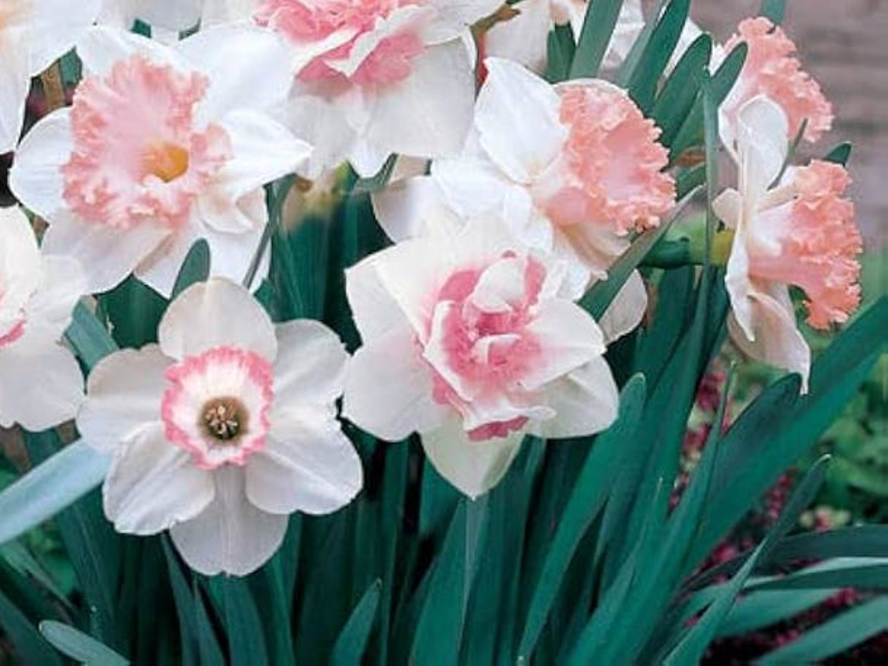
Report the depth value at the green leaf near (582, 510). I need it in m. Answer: about 1.094 meters
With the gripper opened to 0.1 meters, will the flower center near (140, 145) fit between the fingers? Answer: yes
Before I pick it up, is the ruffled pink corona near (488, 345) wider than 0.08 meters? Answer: no
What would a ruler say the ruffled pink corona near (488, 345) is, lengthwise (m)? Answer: about 0.056 meters
